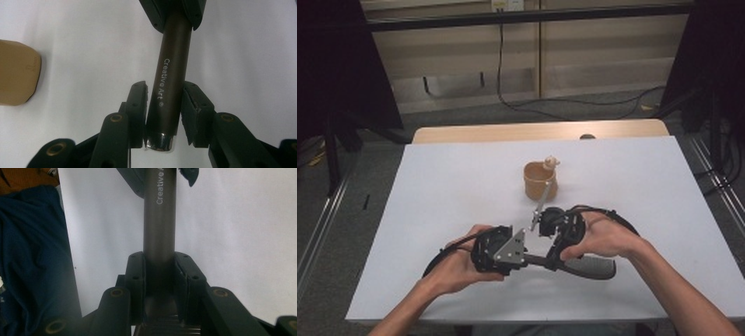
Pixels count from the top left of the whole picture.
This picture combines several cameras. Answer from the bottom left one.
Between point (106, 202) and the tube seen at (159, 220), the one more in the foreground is the tube seen at (159, 220).
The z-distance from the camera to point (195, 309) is 2.9 inches.
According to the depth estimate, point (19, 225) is 10.4 inches from the camera.
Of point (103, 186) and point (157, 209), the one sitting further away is point (103, 186).
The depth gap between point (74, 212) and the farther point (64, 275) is 3.3 inches.
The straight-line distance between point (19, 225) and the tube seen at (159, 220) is 11.1 inches.
